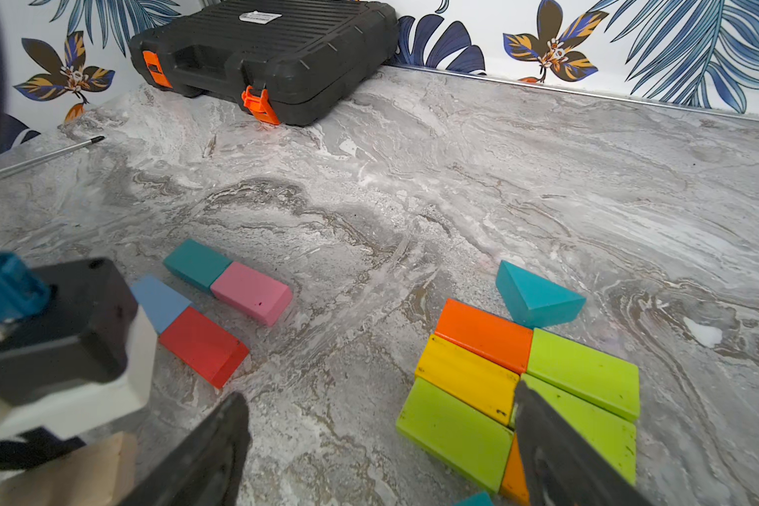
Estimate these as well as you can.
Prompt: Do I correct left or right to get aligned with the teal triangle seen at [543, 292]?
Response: right

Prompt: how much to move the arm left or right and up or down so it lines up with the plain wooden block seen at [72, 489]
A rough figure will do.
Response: left: 148 mm; down: 89 mm

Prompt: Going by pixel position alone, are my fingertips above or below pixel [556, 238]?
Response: below

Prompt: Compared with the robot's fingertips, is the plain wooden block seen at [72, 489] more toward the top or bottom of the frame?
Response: bottom

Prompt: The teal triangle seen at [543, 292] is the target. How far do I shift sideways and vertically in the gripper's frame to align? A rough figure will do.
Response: right: 107 mm; down: 55 mm

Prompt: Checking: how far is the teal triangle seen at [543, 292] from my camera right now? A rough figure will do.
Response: roughly 228 mm

